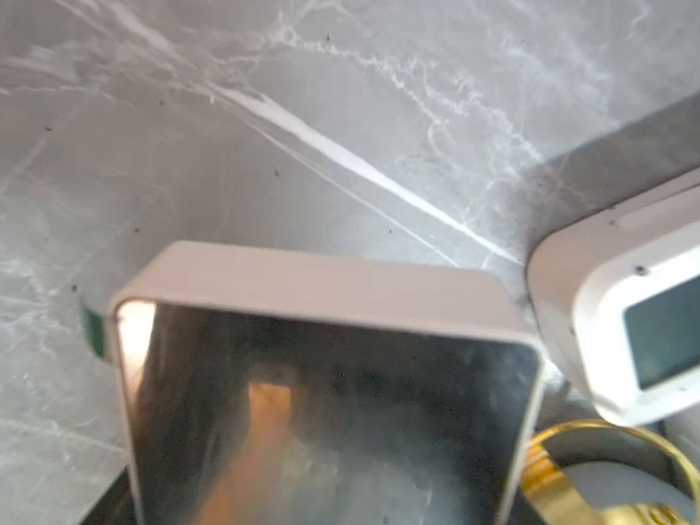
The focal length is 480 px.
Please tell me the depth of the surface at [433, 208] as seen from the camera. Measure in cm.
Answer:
around 15.9 centimetres
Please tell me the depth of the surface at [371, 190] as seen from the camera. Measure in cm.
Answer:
around 15.4 centimetres
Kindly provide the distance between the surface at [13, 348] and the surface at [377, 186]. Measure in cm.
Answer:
around 12.8 centimetres
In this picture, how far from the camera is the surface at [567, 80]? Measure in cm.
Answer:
around 15.2 centimetres
